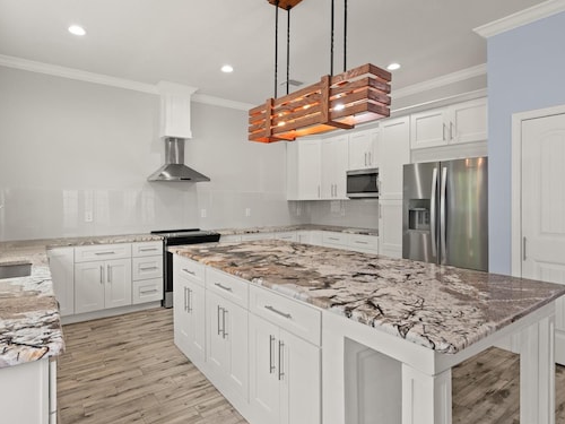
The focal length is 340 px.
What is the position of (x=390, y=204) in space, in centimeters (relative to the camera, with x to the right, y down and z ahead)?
(127, -10, 418)

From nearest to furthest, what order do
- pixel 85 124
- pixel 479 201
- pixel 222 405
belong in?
1. pixel 222 405
2. pixel 479 201
3. pixel 85 124

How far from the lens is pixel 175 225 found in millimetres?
4496

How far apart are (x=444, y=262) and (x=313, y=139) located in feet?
9.54

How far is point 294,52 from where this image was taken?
334 cm

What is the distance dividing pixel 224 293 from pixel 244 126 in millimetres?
3533

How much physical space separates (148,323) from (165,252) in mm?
805

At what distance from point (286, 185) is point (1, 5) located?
4.12 meters

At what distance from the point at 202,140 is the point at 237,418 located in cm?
362

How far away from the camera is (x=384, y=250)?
168 inches

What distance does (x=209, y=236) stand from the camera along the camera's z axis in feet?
13.7

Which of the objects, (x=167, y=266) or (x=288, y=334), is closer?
(x=288, y=334)

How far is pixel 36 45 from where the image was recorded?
9.94ft

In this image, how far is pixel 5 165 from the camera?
11.0 feet

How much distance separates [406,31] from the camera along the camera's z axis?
2.99 meters

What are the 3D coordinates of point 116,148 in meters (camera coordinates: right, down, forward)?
(-2.01, -0.77, 4.02)

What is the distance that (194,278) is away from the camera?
8.17 ft

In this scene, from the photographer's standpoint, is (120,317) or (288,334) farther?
(120,317)

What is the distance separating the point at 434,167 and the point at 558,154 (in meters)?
0.98

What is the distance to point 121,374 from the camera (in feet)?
8.08

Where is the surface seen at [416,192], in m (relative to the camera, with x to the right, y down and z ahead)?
(1.38, -0.20, 3.69)

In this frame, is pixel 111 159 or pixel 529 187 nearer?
pixel 529 187

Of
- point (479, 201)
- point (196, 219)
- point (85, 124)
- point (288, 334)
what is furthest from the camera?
point (196, 219)
